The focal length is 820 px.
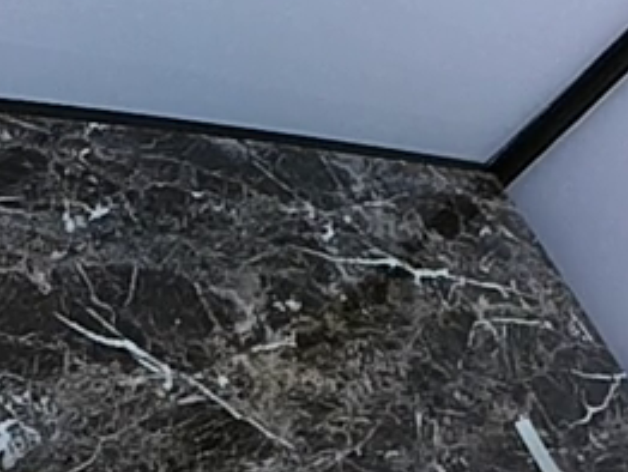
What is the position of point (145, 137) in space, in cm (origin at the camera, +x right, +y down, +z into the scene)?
(-13.0, -7.6, 62.4)

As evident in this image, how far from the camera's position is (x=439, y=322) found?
710mm

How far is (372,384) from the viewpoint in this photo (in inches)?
23.66

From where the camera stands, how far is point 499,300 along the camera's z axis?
2.636 feet

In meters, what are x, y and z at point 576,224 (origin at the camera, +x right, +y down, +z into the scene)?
(0.333, -0.016, 1.009)

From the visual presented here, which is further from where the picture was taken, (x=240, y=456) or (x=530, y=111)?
(x=530, y=111)

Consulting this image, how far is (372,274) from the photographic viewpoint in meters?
0.697

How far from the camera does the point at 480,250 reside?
844mm

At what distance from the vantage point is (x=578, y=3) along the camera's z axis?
2.763ft

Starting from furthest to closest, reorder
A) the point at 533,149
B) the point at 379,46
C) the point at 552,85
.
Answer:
the point at 533,149 → the point at 552,85 → the point at 379,46

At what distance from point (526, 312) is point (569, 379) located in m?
0.082

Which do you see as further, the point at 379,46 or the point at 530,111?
the point at 530,111

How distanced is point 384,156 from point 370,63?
0.122m

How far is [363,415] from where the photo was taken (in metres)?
0.572

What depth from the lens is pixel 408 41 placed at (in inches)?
29.93

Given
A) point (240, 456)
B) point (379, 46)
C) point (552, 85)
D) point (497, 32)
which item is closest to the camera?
point (240, 456)

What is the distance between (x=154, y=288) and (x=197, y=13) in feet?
0.707

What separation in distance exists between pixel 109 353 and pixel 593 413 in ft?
1.675

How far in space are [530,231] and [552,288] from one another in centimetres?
9.5

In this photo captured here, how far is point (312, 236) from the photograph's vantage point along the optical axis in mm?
677

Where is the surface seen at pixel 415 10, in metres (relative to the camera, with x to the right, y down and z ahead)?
(0.092, -0.205, 0.726)

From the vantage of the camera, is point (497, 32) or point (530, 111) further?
point (530, 111)

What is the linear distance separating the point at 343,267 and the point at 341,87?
0.626 ft
